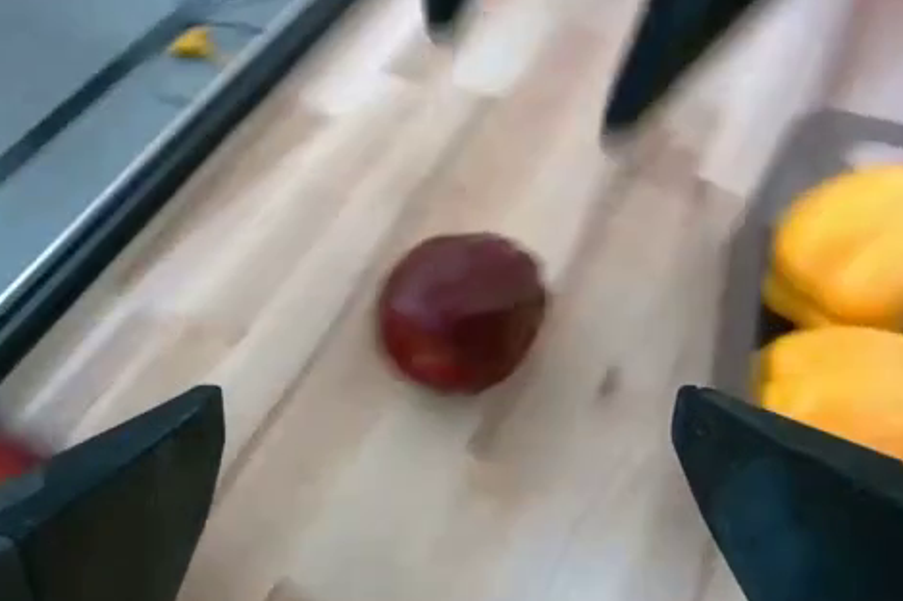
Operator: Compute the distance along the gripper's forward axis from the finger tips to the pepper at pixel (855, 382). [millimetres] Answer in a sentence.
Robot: The along-axis distance from the fingertips to the pepper at pixel (855, 382) works out to 123 millimetres.
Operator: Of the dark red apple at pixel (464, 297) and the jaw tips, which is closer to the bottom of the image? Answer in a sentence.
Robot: The jaw tips are closer to the bottom edge than the dark red apple at pixel (464, 297).
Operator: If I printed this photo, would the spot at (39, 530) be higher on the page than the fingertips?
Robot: No.
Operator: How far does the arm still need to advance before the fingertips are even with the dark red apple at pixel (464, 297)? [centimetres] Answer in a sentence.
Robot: Along where the gripper points, the separation between its tips and the dark red apple at pixel (464, 297) is 16.6 centimetres.
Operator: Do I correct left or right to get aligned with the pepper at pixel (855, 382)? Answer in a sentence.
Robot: The side of the gripper that the pepper at pixel (855, 382) is on is the right.
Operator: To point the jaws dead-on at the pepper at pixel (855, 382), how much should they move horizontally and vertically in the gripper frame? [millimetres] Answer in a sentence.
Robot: The alignment correction needed for the pepper at pixel (855, 382) in the gripper frame is 171 millimetres to the right and 57 millimetres down.
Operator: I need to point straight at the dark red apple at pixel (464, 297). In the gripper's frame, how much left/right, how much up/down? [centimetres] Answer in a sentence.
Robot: In the end effector's frame, pointing the fingers straight at the dark red apple at pixel (464, 297) calls for a shift of 2.0 centimetres to the right and 3.7 centimetres down.
